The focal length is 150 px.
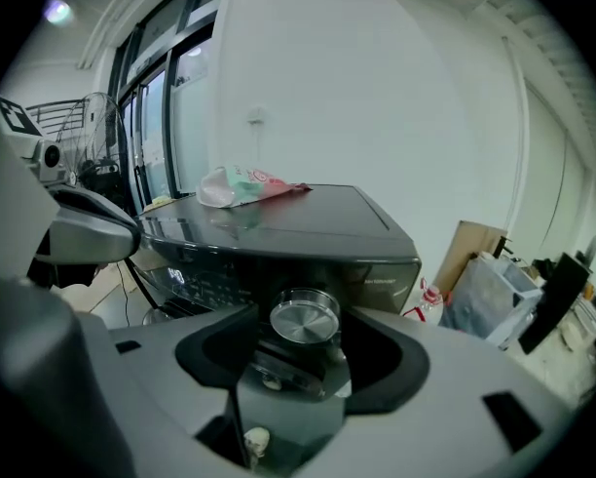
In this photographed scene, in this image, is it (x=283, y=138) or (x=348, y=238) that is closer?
(x=348, y=238)

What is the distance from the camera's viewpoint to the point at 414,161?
595mm

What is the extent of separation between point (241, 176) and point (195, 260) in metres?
0.172

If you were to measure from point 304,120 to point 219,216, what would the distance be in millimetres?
746

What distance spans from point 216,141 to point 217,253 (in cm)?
103.5

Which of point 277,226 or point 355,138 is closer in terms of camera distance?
point 277,226

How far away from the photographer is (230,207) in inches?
10.20

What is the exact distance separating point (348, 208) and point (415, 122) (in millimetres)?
816

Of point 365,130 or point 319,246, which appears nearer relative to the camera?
point 319,246

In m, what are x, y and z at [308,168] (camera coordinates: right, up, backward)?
(0.056, 0.392, -0.761)

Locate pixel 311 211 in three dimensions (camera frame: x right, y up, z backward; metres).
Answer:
(0.017, 0.036, -0.187)

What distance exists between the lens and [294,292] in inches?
4.82

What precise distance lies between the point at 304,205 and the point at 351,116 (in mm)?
722

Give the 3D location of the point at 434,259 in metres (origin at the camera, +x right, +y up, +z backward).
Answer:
(0.956, -0.151, -0.797)

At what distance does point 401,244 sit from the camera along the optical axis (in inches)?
4.88

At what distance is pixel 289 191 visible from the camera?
381mm

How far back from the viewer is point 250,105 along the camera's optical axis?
0.655 meters

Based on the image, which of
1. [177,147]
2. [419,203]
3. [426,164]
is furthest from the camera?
[177,147]

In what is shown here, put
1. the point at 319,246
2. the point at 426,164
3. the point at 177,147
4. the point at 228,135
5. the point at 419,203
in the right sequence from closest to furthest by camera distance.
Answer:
the point at 319,246
the point at 426,164
the point at 419,203
the point at 228,135
the point at 177,147

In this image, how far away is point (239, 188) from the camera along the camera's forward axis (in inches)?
9.40

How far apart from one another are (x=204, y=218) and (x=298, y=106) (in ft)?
2.648

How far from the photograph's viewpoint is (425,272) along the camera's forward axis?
0.858 metres

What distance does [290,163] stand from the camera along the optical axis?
771mm
